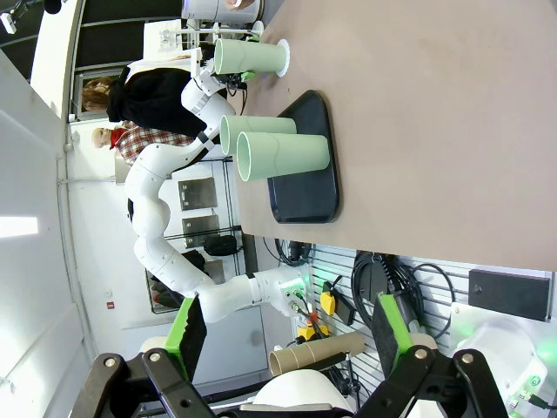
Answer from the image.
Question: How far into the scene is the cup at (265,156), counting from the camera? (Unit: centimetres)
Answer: 51.2 centimetres.

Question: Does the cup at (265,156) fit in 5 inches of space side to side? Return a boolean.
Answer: True

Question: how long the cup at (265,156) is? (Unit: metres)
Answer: 0.171 metres.

